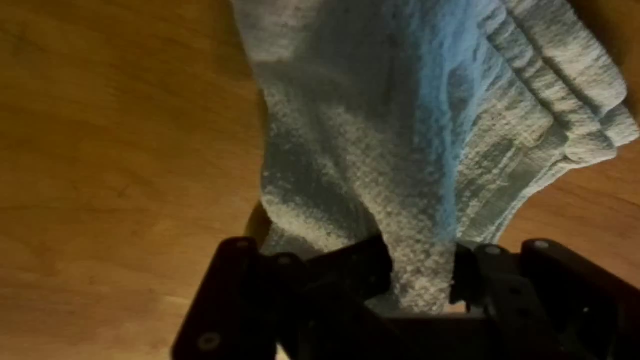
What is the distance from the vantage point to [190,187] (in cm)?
18.4

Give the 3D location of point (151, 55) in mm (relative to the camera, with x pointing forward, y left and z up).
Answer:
(144, 67, 50)

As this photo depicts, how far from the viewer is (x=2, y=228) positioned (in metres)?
0.194

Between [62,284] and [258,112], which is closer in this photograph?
[258,112]

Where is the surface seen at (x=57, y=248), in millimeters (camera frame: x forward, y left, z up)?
(205, 147, -37)

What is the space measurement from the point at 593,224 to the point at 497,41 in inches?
5.37

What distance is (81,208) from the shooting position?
0.188m

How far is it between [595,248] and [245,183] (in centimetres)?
21.4

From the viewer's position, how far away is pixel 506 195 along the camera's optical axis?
181 mm

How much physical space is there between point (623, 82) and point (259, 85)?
15.1 cm

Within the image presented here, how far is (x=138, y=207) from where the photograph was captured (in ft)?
0.624

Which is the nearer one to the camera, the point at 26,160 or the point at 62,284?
the point at 26,160

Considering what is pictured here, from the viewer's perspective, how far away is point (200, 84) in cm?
15.2

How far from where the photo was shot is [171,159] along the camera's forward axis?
0.174 meters

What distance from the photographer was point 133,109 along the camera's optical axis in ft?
0.517

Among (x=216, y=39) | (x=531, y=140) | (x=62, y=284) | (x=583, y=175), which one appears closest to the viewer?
(x=216, y=39)

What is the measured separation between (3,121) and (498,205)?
0.230 m
